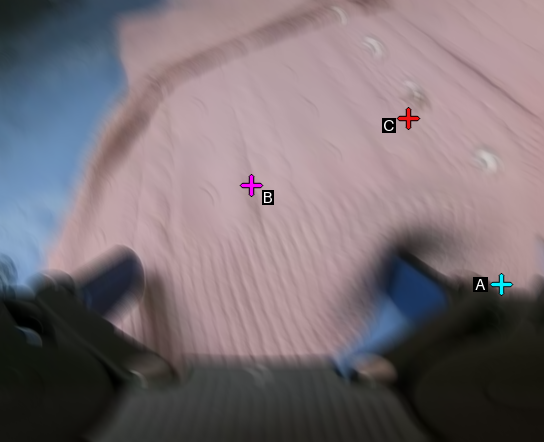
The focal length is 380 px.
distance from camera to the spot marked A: 12 centimeters
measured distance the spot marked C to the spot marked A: 10 centimeters
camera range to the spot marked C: 19 centimeters
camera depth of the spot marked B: 19 centimeters
